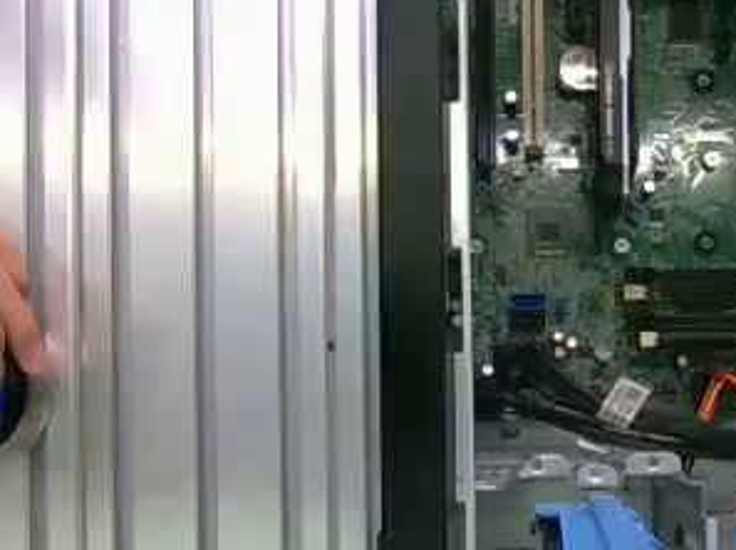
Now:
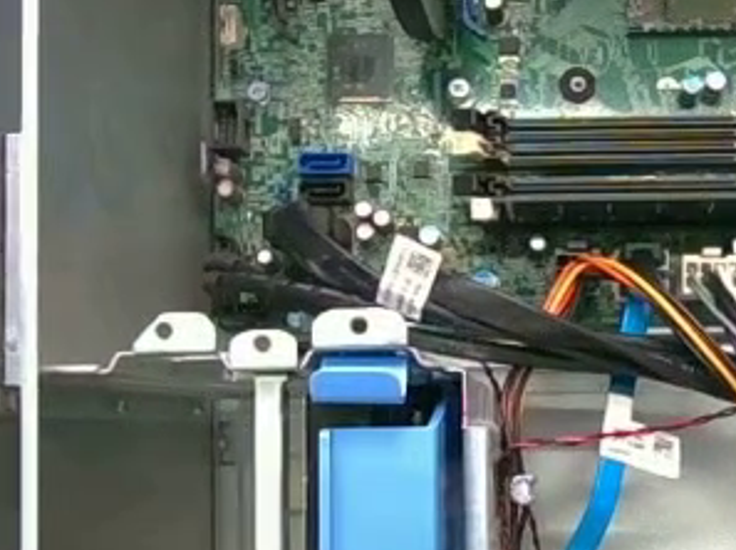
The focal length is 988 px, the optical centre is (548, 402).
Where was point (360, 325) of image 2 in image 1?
[650, 461]
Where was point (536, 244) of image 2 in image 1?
[681, 361]
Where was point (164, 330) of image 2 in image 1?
[533, 464]
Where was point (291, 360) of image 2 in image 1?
[611, 482]
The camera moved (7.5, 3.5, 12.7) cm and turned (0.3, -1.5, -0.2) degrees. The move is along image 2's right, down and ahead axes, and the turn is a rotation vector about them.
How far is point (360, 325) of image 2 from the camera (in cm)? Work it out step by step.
Match in image 1: (650, 461)
Lens distortion: small
Without the rotation = (650, 461) rotated by (-0.3, 1.5, 0.2) degrees = (676, 467)
Shift in x = 676 - 360 = 316 px
Pixels from centre = 676 - 548 = 128 px
Depth = (focal length * move right - pixels from centre * move ahead) / shift = (988 * 7.5 - 128 * 12.7) / 316 = (7410 - 1625.6) / 316 = 5784.4 / 316 = 18.3 cm
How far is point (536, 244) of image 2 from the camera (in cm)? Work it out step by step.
Match in image 1: (681, 361)
Lens distortion: small
Without the rotation = (681, 361) rotated by (-0.3, 1.5, 0.2) degrees = (708, 367)
Shift in x = 708 - 536 = 172 px
Pixels from centre = 708 - 548 = 160 px
Depth = (focal length * move right - pixels from centre * move ahead) / shift = (988 * 7.5 - 160 * 12.7) / 172 = (7410 - 2032) / 172 = 5378 / 172 = 31.3 cm
